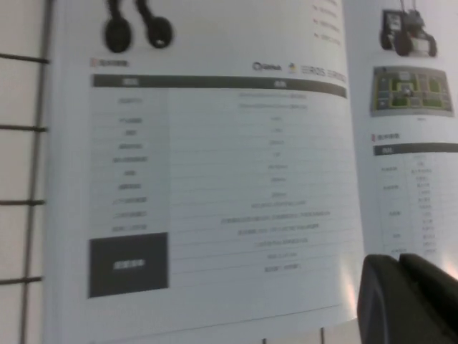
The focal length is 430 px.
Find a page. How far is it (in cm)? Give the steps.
Pixel: (204, 218)
Edge pixels: (51, 172), (355, 172)
Apparent size = 355 - 51 = 304 px
True size ≈ 21.0 cm
Distance = focal length × true size / apparent size = 430 × 21.0 / 304 = 29.7 cm
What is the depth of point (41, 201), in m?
0.25
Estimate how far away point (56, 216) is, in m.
0.25
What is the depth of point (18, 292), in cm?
23.8
